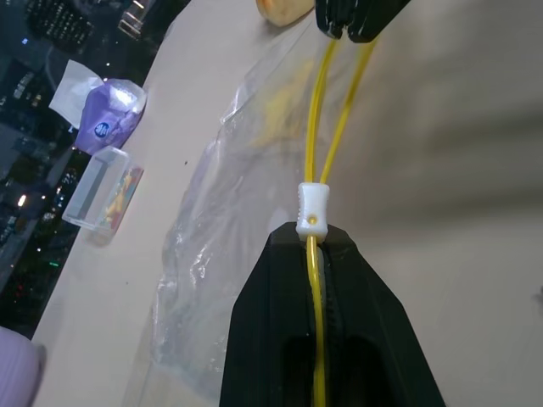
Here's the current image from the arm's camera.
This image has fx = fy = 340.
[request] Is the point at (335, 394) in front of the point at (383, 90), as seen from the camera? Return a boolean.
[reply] true
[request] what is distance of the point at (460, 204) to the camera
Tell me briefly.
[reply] Approximately 0.111m.
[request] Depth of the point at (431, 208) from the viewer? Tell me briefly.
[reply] About 0.117m from the camera.
